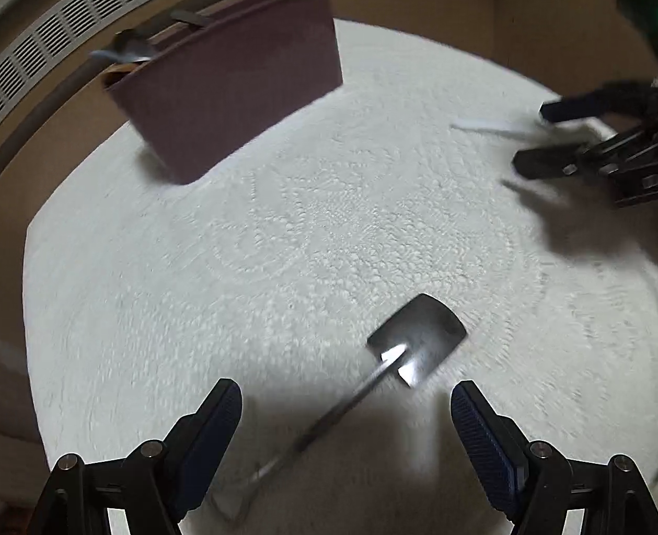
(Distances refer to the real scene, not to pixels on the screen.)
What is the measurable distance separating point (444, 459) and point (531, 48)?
96.6 cm

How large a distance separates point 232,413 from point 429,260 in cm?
12.5

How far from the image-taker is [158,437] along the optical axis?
14.5cm

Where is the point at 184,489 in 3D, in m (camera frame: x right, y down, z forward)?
(-0.037, 0.054, 0.060)

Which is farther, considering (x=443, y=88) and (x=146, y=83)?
(x=443, y=88)

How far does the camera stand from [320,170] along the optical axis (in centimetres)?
21.8

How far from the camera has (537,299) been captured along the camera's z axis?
0.15 metres

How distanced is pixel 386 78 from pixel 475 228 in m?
0.19

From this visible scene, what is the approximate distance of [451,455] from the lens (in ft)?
0.39

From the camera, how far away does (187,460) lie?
6.7 centimetres

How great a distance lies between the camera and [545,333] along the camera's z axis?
0.14 meters

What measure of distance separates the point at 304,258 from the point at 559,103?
0.721ft

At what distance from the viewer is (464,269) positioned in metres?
0.16

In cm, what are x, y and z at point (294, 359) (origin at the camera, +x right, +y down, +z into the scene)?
(-1.8, 4.6, 15.6)

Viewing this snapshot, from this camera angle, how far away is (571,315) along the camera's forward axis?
0.14 meters

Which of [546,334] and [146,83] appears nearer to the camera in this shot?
[546,334]

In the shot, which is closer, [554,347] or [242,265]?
[554,347]

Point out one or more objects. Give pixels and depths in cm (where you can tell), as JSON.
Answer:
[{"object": "white lace tablecloth", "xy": [290, 233]}, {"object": "small metal shovel-shaped scoop", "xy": [414, 341], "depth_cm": 14.3}]
